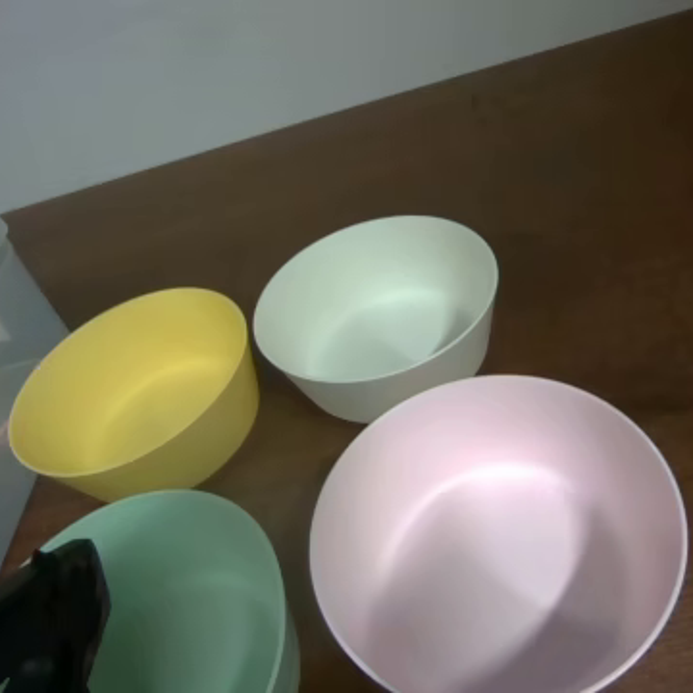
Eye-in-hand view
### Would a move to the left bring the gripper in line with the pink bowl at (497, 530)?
No.

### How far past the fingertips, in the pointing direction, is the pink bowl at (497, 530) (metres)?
0.120 metres.

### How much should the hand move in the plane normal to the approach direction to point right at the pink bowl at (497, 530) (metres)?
Right: 0.036 metres and down: 0.096 metres.

